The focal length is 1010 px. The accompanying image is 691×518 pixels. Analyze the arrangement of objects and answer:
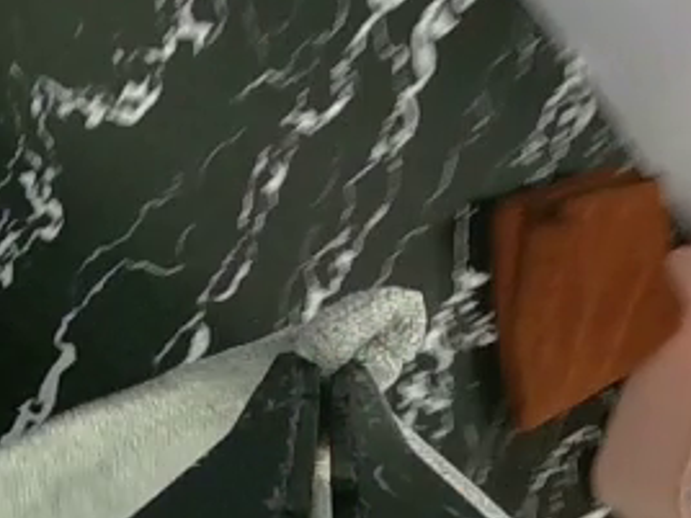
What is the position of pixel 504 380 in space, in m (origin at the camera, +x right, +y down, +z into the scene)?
(0.104, 0.079, 0.661)

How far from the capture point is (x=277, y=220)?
53.8 cm

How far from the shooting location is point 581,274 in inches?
26.76

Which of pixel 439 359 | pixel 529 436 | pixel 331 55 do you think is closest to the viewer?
pixel 331 55

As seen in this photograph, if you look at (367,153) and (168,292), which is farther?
(367,153)

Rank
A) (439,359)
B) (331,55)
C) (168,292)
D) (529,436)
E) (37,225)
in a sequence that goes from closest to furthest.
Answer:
1. (37,225)
2. (168,292)
3. (331,55)
4. (439,359)
5. (529,436)

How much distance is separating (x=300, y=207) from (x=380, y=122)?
0.080 meters

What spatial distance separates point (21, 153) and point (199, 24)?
117 mm

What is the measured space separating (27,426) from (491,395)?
31.8cm

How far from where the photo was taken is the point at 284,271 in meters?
0.542

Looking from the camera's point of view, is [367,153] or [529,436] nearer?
[367,153]

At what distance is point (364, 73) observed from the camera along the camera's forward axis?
0.579m

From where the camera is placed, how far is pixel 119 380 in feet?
1.562

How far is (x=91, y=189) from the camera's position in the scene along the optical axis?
0.465 meters

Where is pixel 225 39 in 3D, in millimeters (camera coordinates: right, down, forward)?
(-62, -112, 515)

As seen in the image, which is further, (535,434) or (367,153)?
(535,434)

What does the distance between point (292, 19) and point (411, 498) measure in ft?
1.559

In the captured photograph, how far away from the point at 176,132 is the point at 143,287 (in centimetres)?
7.8

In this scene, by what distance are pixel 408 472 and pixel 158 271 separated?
40.1 cm

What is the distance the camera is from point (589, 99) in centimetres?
72.7

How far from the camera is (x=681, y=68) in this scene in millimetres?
671

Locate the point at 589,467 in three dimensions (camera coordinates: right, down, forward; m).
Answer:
(0.177, 0.152, 0.731)

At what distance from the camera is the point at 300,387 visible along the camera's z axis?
5.11 inches
